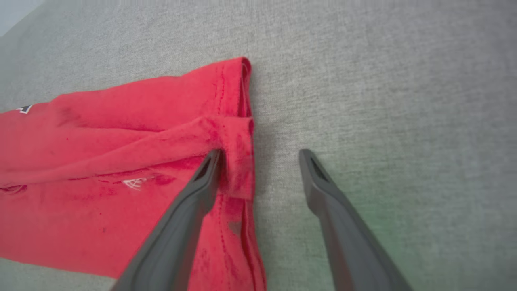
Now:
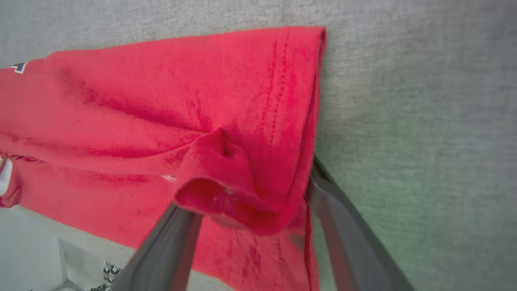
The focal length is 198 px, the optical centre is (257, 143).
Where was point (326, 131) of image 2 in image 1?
[259, 131]
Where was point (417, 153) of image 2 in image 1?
[323, 139]
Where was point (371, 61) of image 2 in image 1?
[283, 83]
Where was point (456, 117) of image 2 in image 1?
[341, 110]
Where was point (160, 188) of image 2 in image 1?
[126, 202]
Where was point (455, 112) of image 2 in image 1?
[340, 107]
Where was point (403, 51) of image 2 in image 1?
[301, 75]
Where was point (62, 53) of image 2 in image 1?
[67, 95]
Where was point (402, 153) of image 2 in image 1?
[312, 140]
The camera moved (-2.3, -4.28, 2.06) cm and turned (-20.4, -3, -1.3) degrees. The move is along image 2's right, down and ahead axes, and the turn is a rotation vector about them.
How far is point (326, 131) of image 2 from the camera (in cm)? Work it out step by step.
In image 1: (259, 131)
Lens distortion: small
Without the rotation = (259, 131) rotated by (20.4, 3, 1.3) degrees = (271, 55)
Disparity in y = 55 - 131 = -76 px
Pixels from centre = 55 - 143 = -88 px
Depth = (focal length * move down - pixels from centre * move ahead) / disparity = (198 * (-4.28) - (-88) * 2.06) / (-76) = (-847.44 - (-181.28)) / (-76) = -666.16 / (-76) = 8.8 cm
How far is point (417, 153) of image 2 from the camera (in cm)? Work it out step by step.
In image 1: (323, 139)
Lens distortion: small
Without the rotation = (323, 139) rotated by (20.4, 3, 1.3) degrees = (341, 66)
Disparity in y = 66 - 153 = -87 px
Pixels from centre = 66 - 143 = -77 px
Depth = (focal length * move down - pixels from centre * move ahead) / disparity = (198 * (-4.28) - (-77) * 2.06) / (-87) = (-847.44 - (-158.62)) / (-87) = -688.82 / (-87) = 7.9 cm
